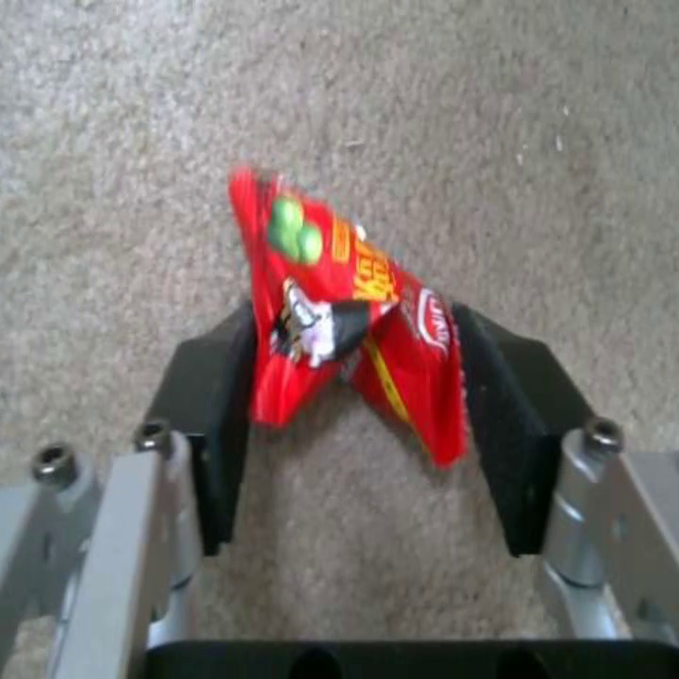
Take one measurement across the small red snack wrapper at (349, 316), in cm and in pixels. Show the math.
Real span: about 5.1 cm
Opposite edges: (256, 325), (447, 307)
Span in the image = sqrt((447 - 256)^2 + (325 - 307)^2) = 192 px
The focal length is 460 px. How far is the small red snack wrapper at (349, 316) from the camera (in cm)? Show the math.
Distance = focal length * real span / span in the image = 460 * 5.1 / 192 = 12.2 cm
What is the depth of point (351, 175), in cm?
14.0
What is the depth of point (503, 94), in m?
0.146
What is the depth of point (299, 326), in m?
0.112
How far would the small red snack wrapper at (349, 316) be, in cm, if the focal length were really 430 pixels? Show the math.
Distance = focal length * real span / span in the image = 430 * 5.1 / 192 = 11.4 cm
